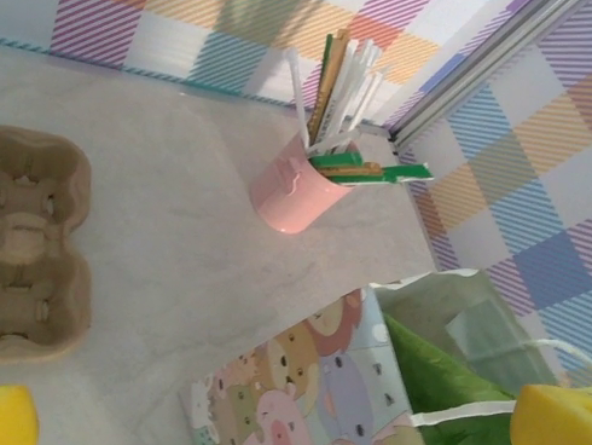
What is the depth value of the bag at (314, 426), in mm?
Roughly 273 mm
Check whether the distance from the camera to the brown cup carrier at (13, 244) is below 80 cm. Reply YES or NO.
YES
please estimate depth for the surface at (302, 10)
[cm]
Roughly 60.9 cm
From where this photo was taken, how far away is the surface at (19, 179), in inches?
Roughly 17.3 in
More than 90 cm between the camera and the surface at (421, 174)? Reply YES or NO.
NO
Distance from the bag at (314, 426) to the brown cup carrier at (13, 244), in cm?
Roughly 27.6 cm
